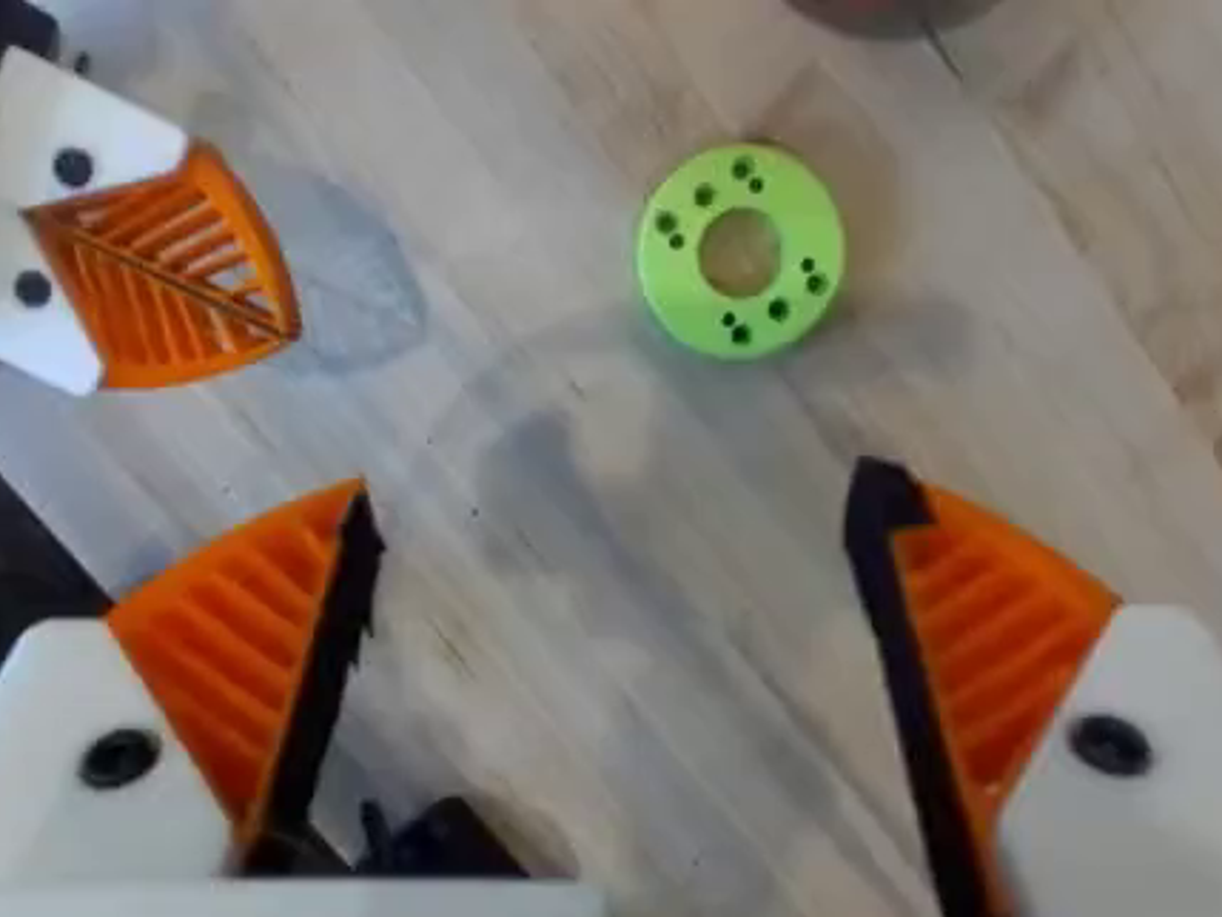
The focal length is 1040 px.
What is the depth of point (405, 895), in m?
0.120
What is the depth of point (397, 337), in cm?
47.9
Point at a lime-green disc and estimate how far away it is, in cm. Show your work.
Location: (730, 180)
Edge pixels: (740, 146), (740, 357)
Apparent span = 357 - 146 = 211 px
True span ≈ 9.0 cm
Distance from the camera = focal length · true span / apparent span = 1040 · 9.0 / 211 = 44.4 cm
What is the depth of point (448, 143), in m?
0.467
